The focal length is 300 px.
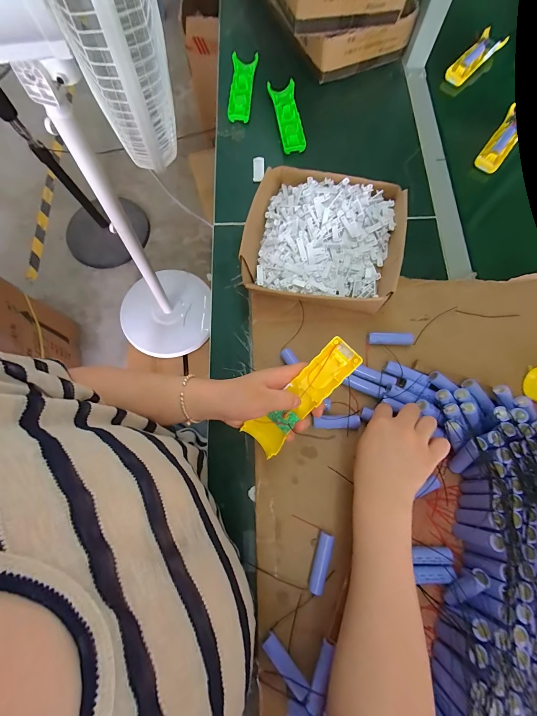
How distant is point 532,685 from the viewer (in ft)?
0.946

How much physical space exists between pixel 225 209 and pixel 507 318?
19.89 inches

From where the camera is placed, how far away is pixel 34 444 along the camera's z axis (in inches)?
8.28

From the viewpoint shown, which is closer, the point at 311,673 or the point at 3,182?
the point at 311,673

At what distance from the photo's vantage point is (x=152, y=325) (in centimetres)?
114.0

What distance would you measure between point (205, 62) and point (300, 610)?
1.666 m

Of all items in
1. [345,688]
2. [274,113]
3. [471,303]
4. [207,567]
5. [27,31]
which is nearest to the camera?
[207,567]

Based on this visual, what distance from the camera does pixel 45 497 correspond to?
18.9 cm

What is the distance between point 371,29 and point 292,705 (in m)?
1.044

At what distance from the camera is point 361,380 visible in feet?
1.432

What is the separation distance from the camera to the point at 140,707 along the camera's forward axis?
6.30 inches

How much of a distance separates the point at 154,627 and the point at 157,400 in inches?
8.43

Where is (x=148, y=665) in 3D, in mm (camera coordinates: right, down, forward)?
(-70, 179, 174)

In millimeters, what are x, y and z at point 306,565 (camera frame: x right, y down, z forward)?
(48, 264, 380)

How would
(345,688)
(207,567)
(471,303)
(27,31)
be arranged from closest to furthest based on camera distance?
(207,567) → (345,688) → (27,31) → (471,303)

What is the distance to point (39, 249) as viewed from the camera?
134.5cm

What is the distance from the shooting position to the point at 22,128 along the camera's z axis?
0.878 meters

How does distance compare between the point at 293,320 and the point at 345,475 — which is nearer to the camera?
the point at 345,475

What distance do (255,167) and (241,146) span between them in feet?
0.196

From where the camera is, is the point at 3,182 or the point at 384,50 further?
the point at 3,182

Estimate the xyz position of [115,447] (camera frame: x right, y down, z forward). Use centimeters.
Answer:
(-13.1, 7.7, 25.7)

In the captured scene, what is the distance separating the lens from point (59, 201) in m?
1.378

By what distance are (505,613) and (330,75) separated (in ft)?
2.979
